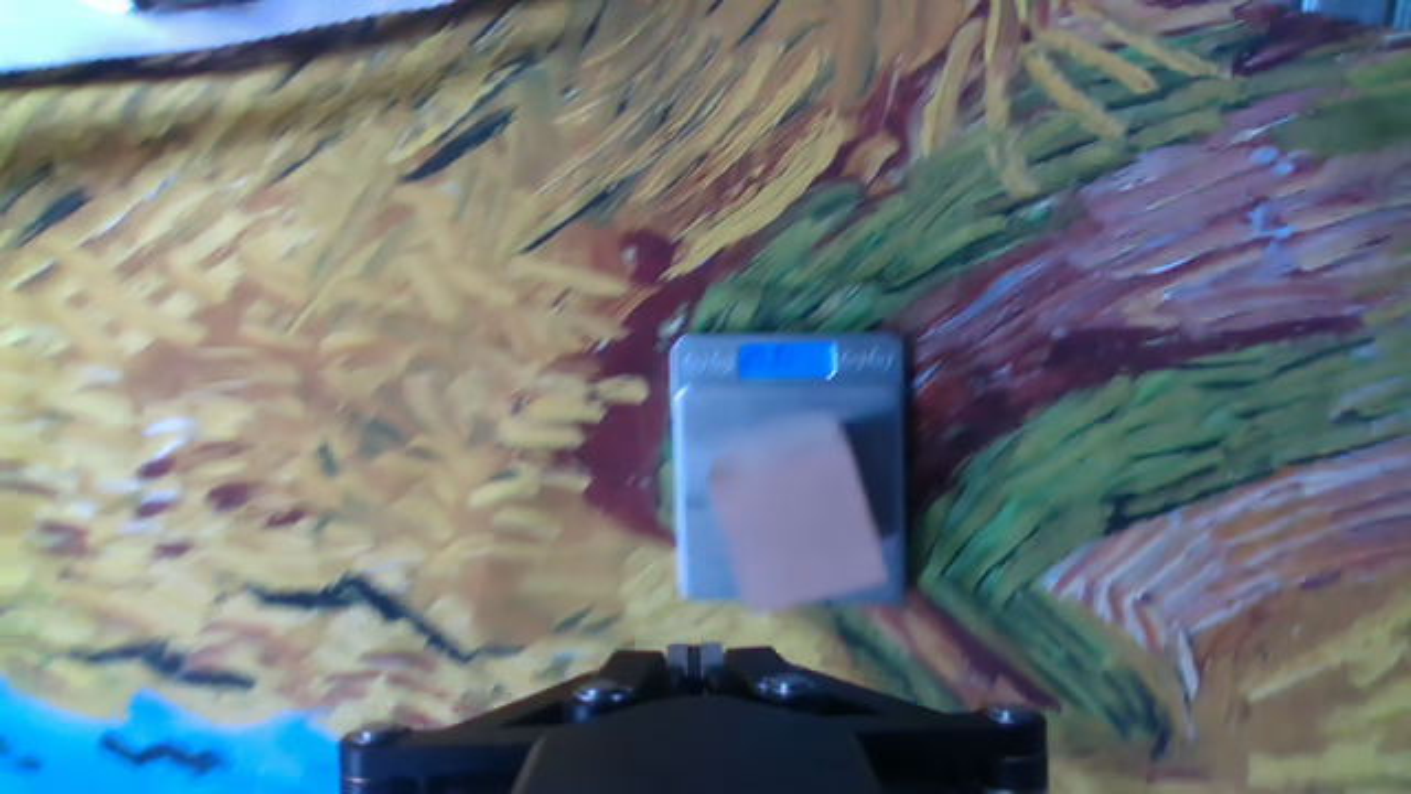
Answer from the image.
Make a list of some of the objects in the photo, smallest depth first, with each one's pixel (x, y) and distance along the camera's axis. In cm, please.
silver digital scale: [724, 389], 43.8 cm
pink sticky note: [788, 499], 44.0 cm

